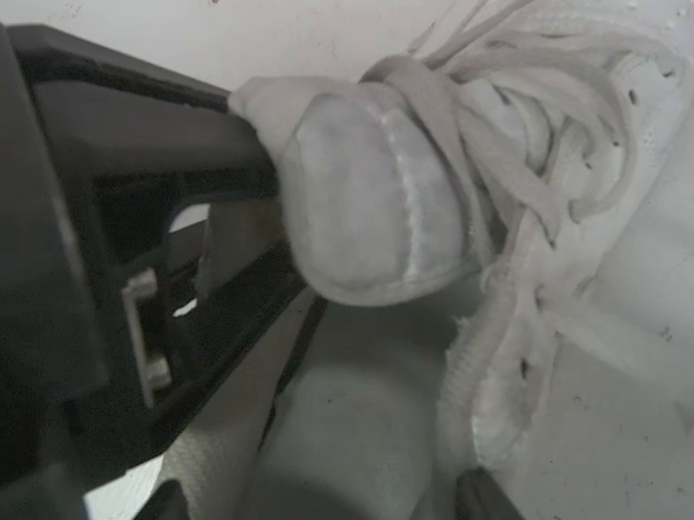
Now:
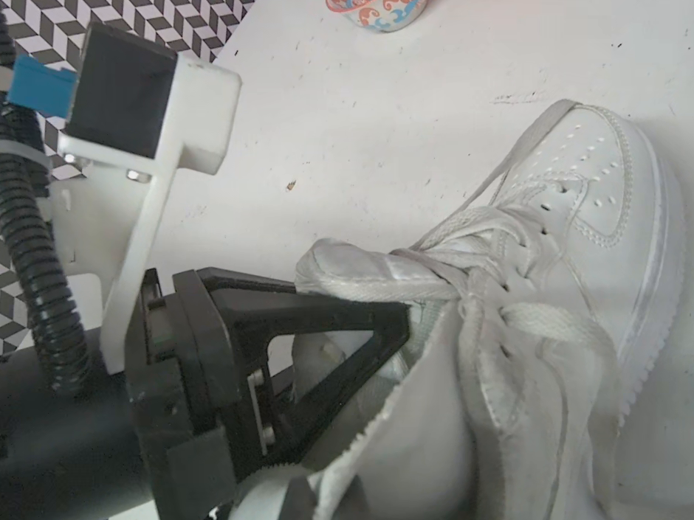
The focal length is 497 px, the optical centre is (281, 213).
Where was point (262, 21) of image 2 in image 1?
out of view
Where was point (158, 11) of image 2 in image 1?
out of view
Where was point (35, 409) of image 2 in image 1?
moved
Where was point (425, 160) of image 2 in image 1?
out of view
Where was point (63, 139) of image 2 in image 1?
moved
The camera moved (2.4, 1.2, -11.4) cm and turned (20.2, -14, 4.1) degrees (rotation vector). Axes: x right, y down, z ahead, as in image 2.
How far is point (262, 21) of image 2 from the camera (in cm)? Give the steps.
Same point in image 1: out of view, so can't triangulate
Depth by eye ≈ 68.2 cm
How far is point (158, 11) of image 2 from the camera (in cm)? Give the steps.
Same point in image 1: out of view, so can't triangulate
Depth by eye ≈ 72.8 cm
